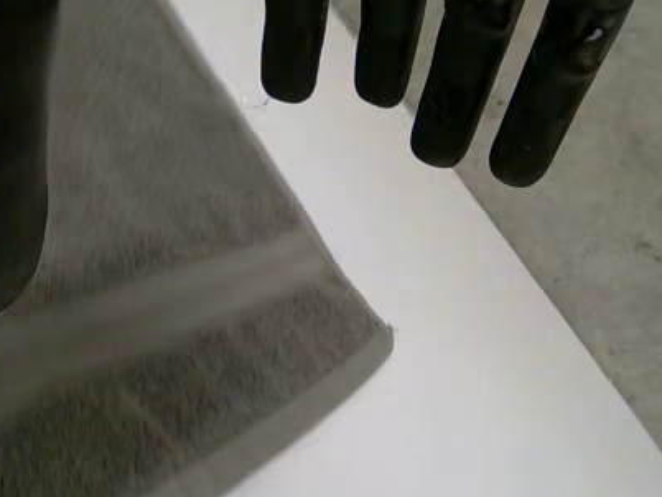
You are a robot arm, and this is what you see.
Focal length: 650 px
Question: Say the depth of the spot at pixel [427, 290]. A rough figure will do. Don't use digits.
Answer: twenty inches

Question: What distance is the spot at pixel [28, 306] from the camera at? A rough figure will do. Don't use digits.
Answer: ten inches

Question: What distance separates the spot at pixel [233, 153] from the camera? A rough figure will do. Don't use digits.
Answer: seventeen inches

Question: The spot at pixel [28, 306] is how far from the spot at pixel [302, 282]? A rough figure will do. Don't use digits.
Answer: seven inches

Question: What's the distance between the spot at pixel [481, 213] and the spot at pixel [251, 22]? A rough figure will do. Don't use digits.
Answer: thirteen inches

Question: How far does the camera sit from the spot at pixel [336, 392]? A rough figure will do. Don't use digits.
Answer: fourteen inches

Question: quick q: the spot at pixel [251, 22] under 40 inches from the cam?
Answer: yes

